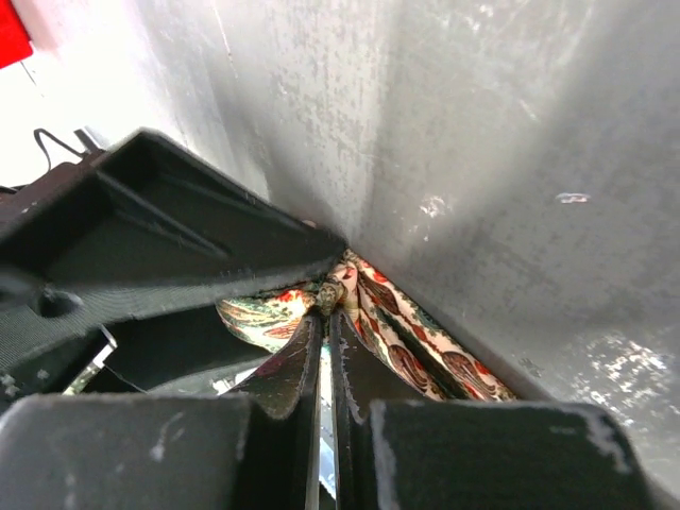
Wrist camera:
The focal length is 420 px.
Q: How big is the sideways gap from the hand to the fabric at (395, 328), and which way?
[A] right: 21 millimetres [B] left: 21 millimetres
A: [A] right: 21 millimetres
